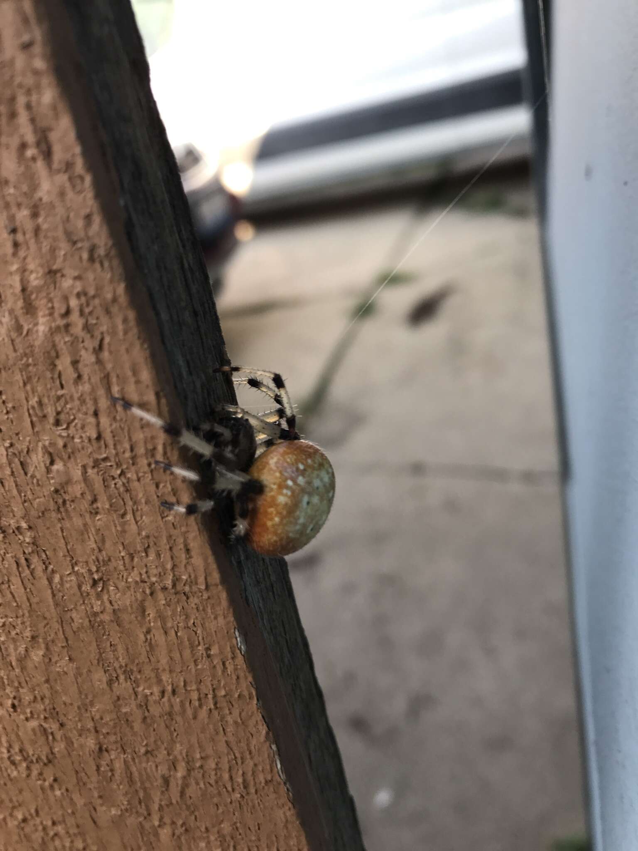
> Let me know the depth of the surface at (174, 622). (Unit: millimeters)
about 103 mm
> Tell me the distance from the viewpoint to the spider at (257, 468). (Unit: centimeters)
about 11.7 cm
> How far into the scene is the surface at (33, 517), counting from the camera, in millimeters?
about 99 mm
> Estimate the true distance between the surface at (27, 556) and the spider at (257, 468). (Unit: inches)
about 1.2 in
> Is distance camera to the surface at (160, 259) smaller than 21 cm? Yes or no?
yes
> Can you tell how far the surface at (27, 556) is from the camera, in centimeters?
about 10.2 cm
